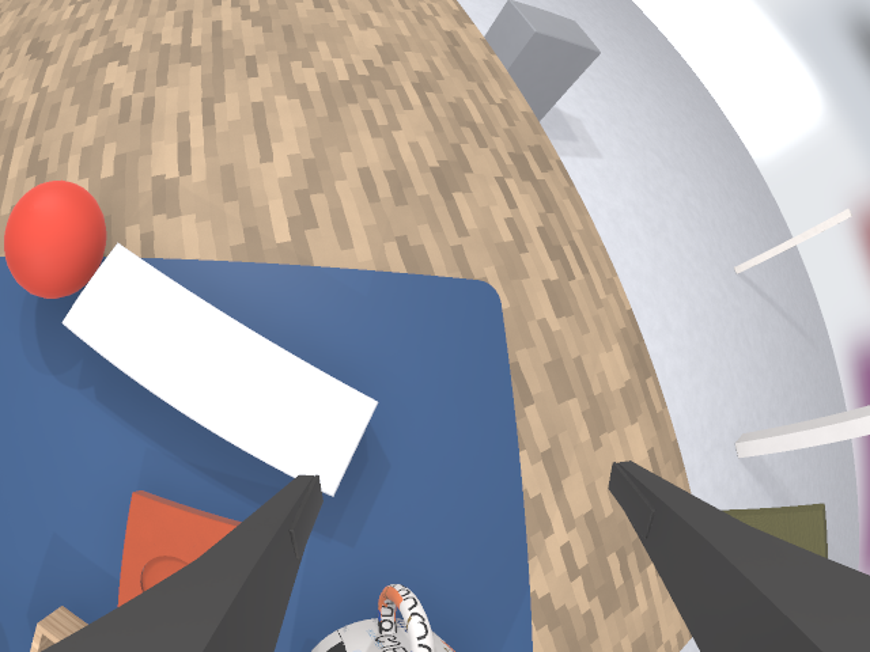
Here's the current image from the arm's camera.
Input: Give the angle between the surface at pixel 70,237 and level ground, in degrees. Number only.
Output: 52
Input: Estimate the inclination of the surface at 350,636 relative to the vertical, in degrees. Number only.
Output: 1
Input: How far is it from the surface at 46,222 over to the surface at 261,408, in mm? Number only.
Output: 149
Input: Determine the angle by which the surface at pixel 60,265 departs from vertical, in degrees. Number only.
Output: 26
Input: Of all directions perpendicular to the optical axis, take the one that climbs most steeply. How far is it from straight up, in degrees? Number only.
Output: 61
